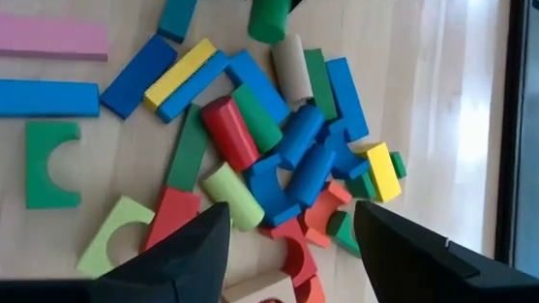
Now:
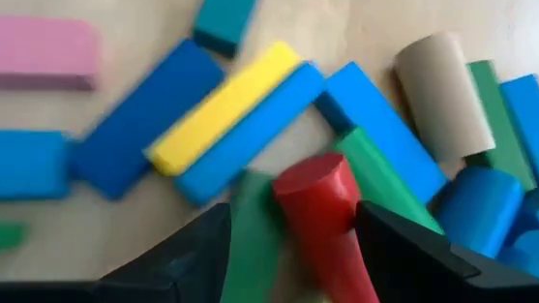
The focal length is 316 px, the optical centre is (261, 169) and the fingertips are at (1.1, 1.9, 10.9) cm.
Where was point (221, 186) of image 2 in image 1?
[178, 111]
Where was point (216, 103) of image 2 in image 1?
[175, 69]
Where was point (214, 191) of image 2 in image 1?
[175, 114]
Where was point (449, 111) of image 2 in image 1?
[291, 77]
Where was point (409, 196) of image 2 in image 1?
[267, 118]
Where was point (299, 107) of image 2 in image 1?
[216, 73]
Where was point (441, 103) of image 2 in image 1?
[287, 72]
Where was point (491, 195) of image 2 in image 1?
[308, 119]
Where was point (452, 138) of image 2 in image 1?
[292, 90]
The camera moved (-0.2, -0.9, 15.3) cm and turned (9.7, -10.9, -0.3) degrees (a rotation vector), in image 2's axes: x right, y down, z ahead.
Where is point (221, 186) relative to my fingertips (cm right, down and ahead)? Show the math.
Match in image 1: (178, 111)
Lens distortion: small
Without the rotation = (178, 111) rotated by (-9.7, 10.9, 0.3) degrees = (241, 166)
Parallax in x = 241 - 221 = 20 px
Pixels from centre = 241 - 261 = -20 px
Depth = (focal length · move right - pixels from centre · move ahead) / parallax = (316 · (-0.2) - (-20) · 15.3) / 20 = (-63.2 - (-306)) / 20 = 242.8 / 20 = 12.1 cm
Right of the camera = (x - centre x) · depth / focal length = (221 - 261) · 12.1 / 316 = -1.5 cm
Down from the camera = (y - centre y) · depth / focal length = (186 - 169) · 12.1 / 316 = 0.7 cm
From the fingertips = (right, down, depth) - fingertips = (-1.5, 0.7, 12.1) - (1.1, 1.9, 10.9) = (-2.6, -1.2, 1.2) cm
Between the fingers? no
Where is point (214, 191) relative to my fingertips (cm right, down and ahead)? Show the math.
Match in image 1: (175, 114)
Lens distortion: small
Without the rotation = (175, 114) rotated by (-9.7, 10.9, 0.3) degrees = (238, 169)
Parallax in x = 238 - 214 = 24 px
Pixels from centre = 238 - 261 = -23 px
Depth = (focal length · move right - pixels from centre · move ahead) / parallax = (316 · (-0.2) - (-23) · 15.3) / 24 = (-63.2 - (-351.9)) / 24 = 288.7 / 24 = 12.0 cm
Right of the camera = (x - centre x) · depth / focal length = (214 - 261) · 12.0 / 316 = -1.8 cm
Down from the camera = (y - centre y) · depth / focal length = (191 - 169) · 12.0 / 316 = 0.8 cm
From the fingertips = (right, down, depth) - fingertips = (-1.8, 0.8, 12.0) - (1.1, 1.9, 10.9) = (-2.9, -1.1, 1.1) cm
Between the fingers? maybe
